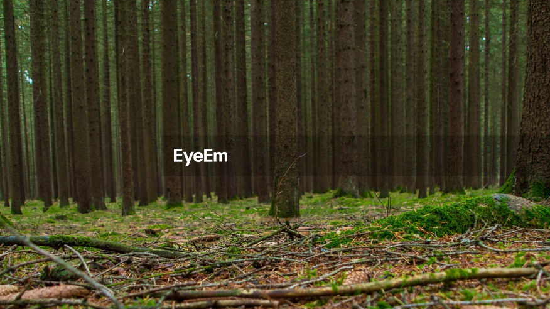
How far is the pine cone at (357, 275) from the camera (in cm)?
240.7
